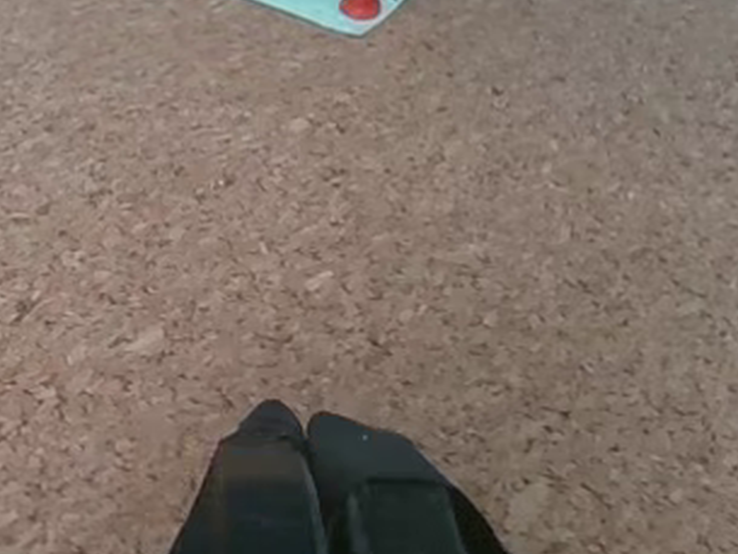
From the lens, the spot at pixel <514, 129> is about 16.3 centimetres away.
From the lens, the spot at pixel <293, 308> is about 12.6 centimetres away.
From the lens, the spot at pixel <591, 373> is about 12.5 centimetres away.
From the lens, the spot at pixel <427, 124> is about 16.1 centimetres away.
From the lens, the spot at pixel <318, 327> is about 12.4 centimetres away.
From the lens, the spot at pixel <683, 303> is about 13.8 centimetres away.
